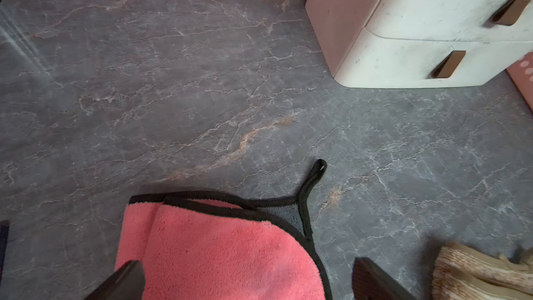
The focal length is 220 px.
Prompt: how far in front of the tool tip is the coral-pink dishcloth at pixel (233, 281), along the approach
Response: Around 45 millimetres

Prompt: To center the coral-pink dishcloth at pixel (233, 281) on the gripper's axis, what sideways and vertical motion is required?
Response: 11 millimetres to the left, then 78 millimetres down

